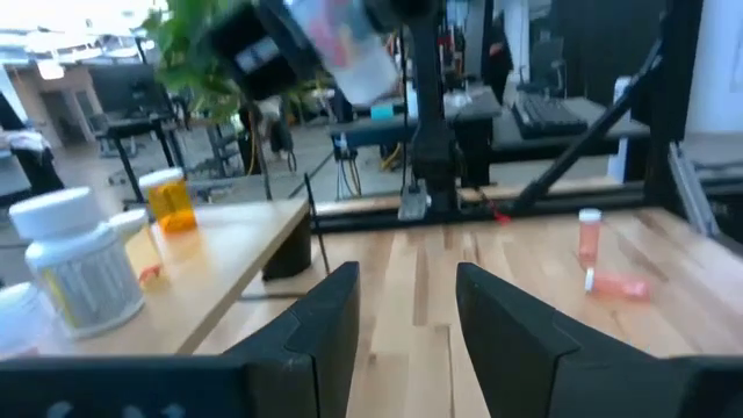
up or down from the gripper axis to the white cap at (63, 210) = down
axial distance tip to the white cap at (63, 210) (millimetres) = 122
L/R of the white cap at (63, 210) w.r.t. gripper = left
